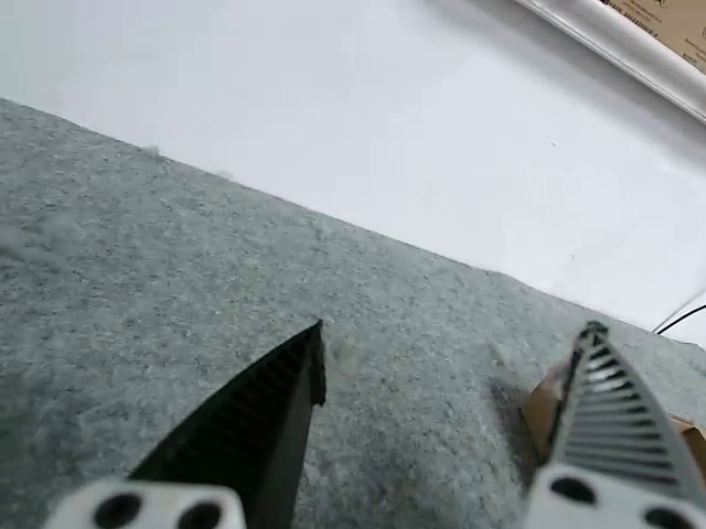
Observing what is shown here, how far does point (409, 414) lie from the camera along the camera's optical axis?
12.27 inches

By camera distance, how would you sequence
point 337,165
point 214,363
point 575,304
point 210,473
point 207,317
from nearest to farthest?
point 210,473
point 214,363
point 207,317
point 337,165
point 575,304

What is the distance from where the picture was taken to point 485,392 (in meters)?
0.37

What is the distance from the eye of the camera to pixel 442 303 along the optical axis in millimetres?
449

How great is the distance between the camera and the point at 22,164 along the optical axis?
32.9 cm

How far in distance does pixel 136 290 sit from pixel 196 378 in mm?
69

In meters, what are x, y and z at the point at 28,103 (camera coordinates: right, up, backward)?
(-0.250, 0.126, -0.385)

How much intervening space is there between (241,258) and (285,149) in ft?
0.41

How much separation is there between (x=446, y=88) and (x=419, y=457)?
0.30 meters

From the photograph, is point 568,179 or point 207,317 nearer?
point 207,317

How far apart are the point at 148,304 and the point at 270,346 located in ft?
0.24

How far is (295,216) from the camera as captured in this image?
0.45 metres

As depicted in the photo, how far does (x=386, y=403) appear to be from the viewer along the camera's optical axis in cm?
31.0

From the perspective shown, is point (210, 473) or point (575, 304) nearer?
point (210, 473)

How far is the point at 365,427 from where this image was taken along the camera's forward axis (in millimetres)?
286

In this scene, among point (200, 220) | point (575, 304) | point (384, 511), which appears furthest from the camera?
point (575, 304)

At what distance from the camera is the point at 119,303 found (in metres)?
0.27

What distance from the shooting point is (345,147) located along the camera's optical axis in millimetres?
444

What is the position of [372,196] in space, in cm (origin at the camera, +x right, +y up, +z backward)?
(1.9, 6.7, -47.8)

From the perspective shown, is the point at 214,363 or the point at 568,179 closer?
the point at 214,363

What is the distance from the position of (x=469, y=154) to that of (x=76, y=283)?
0.34 metres

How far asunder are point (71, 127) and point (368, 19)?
0.25m

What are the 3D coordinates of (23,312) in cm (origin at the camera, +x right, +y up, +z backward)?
(-15.9, -2.2, -24.2)
